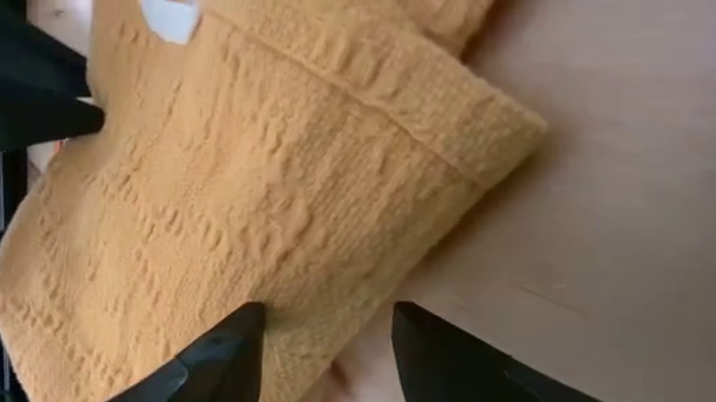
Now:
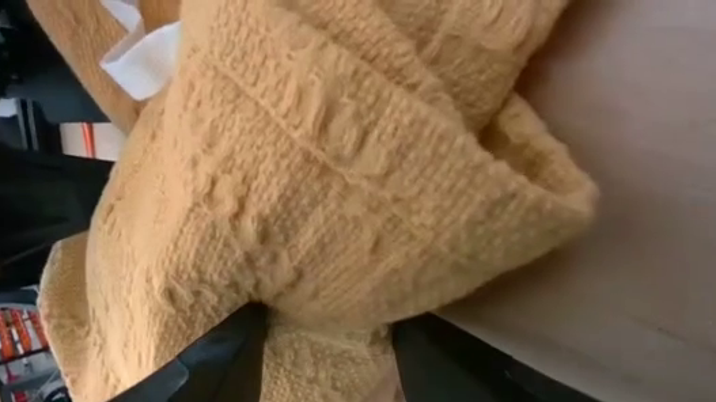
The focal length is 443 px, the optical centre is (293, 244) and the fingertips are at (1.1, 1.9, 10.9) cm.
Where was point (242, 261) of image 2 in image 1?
[262, 197]
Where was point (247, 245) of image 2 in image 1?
[272, 175]
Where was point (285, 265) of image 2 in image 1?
[300, 209]
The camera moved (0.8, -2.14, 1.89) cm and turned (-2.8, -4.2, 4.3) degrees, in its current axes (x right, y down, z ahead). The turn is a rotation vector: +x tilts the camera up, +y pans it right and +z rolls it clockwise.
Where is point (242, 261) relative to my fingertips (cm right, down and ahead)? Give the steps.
Same point in image 1: (262, 197)
Lens distortion: small
Without the rotation = (262, 197) rotated by (2.8, 4.2, -4.3) degrees = (290, 176)
Disparity in y = 176 − 261 = -85 px
Pixels from centre = 176 − 244 = -68 px
Depth = (focal length × move down − pixels from centre × move ahead) ÷ disparity = (443 × (-2.14) − (-68) × 1.89) ÷ (-85) = (-948.02 − (-128.52)) ÷ (-85) = -819.5 ÷ (-85) = 9.6 cm
Right of the camera = (x − centre x) × depth ÷ focal length = (242 − 293) × 9.6 ÷ 443 = -1.1 cm
Down from the camera = (y − centre y) × depth ÷ focal length = (261 − 244) × 9.6 ÷ 443 = 0.4 cm
Offset = (right, down, depth) − fingertips = (-1.1, 0.4, 9.6) − (1.1, 1.9, 10.9) = (-2.2, -1.5, -1.3) cm
Between the fingers? no
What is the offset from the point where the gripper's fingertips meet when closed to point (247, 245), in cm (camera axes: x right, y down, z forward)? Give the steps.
Same point in image 1: (272, 175)
Lens distortion: small
Without the rotation = (272, 175) rotated by (2.8, 4.2, -4.3) degrees = (298, 153)
Disparity in y = 153 − 245 = -92 px
Pixels from centre = 153 − 244 = -91 px
Depth = (focal length × move down − pixels from centre × move ahead) ÷ disparity = (443 × (-2.14) − (-91) × 1.89) ÷ (-92) = (-948.02 − (-171.99)) ÷ (-92) = -776.03 ÷ (-92) = 8.4 cm
Right of the camera = (x − centre x) × depth ÷ focal length = (247 − 293) × 8.4 ÷ 443 = -0.9 cm
Down from the camera = (y − centre y) × depth ÷ focal length = (245 − 244) × 8.4 ÷ 443 = 0.0 cm
Offset = (right, down, depth) − fingertips = (-0.9, 0.0, 8.4) − (1.1, 1.9, 10.9) = (-2.0, -1.9, -2.5) cm
Between the fingers? no
